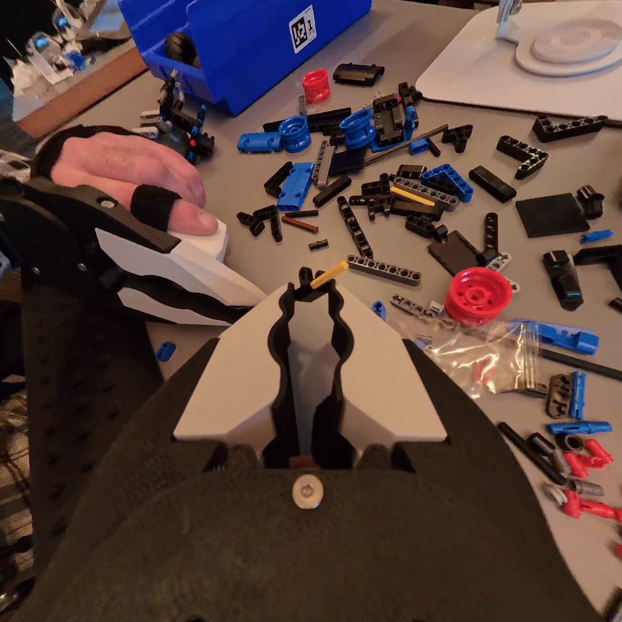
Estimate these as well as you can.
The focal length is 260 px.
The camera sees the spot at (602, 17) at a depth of 24cm.
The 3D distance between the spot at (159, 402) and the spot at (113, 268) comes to 15cm.
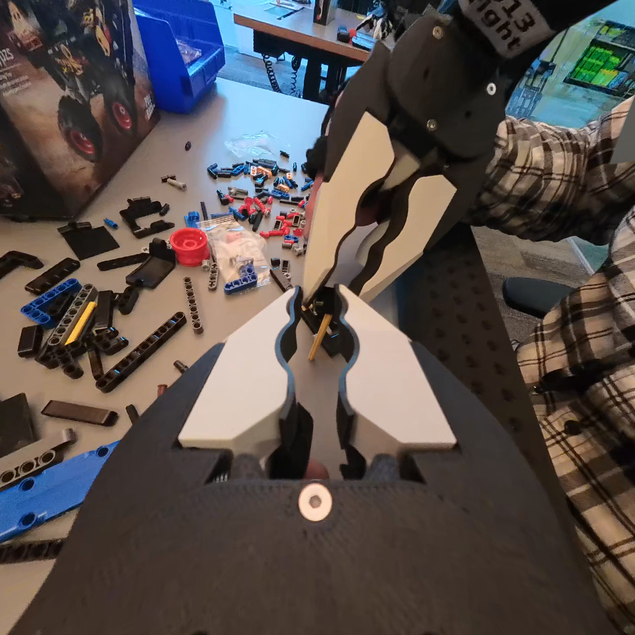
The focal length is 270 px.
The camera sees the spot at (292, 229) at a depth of 30cm.
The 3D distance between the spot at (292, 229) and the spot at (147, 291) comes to 16cm.
